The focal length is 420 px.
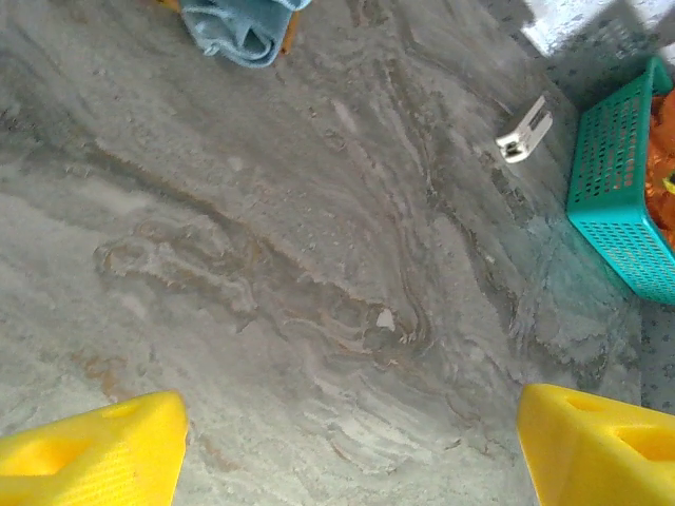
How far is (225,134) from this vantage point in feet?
0.945

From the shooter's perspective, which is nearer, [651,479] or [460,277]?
[651,479]

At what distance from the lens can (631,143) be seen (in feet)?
1.686

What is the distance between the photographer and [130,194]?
0.815ft

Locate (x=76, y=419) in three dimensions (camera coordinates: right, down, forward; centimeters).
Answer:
(-5.0, 3.1, 7.6)

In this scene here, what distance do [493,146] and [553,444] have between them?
0.461m

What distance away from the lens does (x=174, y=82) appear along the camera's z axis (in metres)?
0.270

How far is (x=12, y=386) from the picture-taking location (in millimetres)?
207

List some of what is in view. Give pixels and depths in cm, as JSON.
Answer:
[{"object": "basket", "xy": [611, 210], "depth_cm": 50.5}]

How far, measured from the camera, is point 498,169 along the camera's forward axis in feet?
1.602

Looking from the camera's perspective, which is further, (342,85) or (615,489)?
(342,85)

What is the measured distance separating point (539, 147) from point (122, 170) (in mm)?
510

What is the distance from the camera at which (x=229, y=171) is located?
288 millimetres

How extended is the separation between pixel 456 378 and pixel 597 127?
0.431 metres

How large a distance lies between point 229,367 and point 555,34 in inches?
23.05

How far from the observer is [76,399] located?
22.2 centimetres

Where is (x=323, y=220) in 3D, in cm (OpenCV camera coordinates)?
(-1.6, -2.6, 33.1)

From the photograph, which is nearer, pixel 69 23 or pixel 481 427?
pixel 69 23
